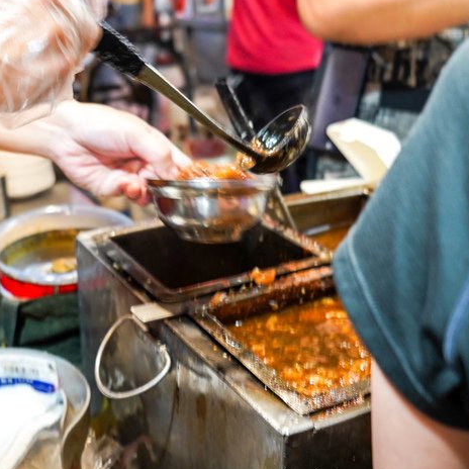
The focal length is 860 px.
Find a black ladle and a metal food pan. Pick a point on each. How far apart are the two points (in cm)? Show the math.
Black ladle: pixel (266, 139), depth ≈ 88.1 cm
Metal food pan: pixel (206, 262), depth ≈ 90.5 cm
Offset across the image ≈ 13.9 cm
Depth offset = 90.5 - 88.1 = 2.4 cm
Straight-line distance = √(offset across the image² + depth offset²) = √(13.9² + 2.4²) = 14.1 cm
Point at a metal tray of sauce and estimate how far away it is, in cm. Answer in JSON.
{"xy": [292, 339], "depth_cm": 74.7}
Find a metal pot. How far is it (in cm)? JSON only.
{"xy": [43, 249], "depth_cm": 109.5}
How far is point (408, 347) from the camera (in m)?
0.436
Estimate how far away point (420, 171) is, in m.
0.423
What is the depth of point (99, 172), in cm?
89.2
